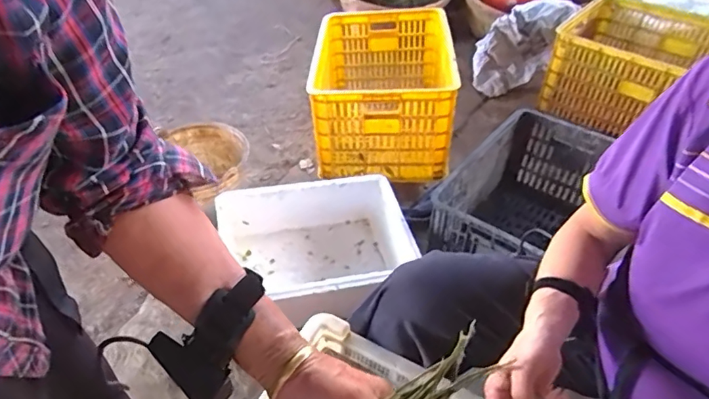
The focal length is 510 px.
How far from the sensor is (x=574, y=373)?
29.57 inches

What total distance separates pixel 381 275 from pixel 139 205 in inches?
32.19

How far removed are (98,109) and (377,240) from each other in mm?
1132

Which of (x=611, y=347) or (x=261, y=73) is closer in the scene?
(x=611, y=347)

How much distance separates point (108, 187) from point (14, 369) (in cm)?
16.5

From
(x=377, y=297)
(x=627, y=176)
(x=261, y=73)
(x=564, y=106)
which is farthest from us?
(x=261, y=73)

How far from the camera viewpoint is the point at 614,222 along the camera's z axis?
2.256ft

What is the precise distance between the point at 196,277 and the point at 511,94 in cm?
190.0

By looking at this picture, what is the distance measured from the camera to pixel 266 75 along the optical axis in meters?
2.22

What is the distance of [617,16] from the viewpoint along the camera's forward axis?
2029 millimetres

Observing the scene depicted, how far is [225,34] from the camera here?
2.62 meters

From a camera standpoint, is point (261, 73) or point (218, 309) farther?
point (261, 73)

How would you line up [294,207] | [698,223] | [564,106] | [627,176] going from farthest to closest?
1. [564,106]
2. [294,207]
3. [627,176]
4. [698,223]

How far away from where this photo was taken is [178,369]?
37.2 centimetres

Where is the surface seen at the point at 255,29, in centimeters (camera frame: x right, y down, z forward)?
(-51.2, -86.0, 260.5)

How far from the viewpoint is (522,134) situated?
1.57m

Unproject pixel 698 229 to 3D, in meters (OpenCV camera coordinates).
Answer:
(0.369, 0.034, 0.579)

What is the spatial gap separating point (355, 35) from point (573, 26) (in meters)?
0.75

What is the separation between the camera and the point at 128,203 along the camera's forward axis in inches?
13.54

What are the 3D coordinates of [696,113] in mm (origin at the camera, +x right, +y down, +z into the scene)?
(368, -91, 589)

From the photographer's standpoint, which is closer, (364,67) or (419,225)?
(419,225)

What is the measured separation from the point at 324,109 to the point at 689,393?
1081mm

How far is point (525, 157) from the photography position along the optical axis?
159.7 centimetres
